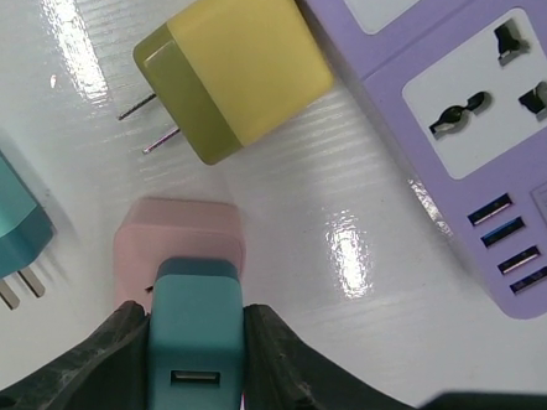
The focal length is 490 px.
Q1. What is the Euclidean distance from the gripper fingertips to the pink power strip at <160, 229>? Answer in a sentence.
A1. I estimate 2.8 centimeters.

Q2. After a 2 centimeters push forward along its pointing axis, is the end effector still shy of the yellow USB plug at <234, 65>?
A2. Yes.

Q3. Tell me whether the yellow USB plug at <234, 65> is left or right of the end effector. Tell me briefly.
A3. Hmm, right.

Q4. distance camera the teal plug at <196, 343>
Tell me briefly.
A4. Maybe 11.5 centimeters.

